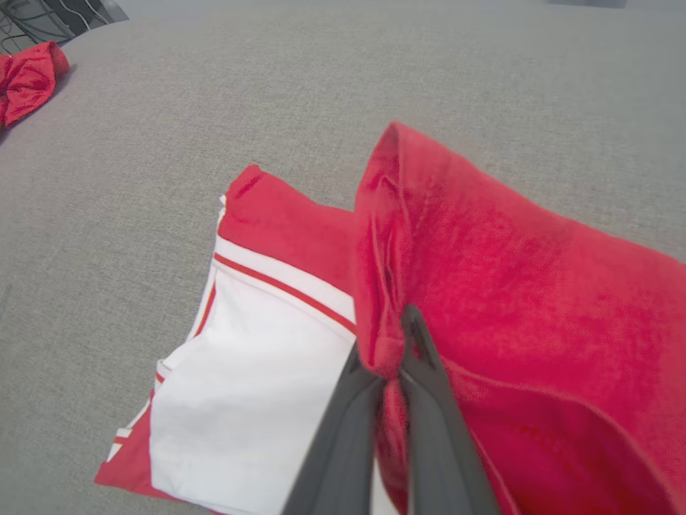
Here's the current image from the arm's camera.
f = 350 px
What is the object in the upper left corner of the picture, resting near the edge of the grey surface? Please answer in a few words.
A bunched-up red cloth

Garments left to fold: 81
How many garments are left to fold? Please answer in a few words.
81 garments

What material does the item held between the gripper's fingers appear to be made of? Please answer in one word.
Fabric

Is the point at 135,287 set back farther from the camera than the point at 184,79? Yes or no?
no

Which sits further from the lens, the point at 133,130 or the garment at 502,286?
the point at 133,130

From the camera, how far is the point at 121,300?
about 23.0 centimeters

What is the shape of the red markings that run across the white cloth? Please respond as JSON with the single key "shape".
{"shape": "stripe"}

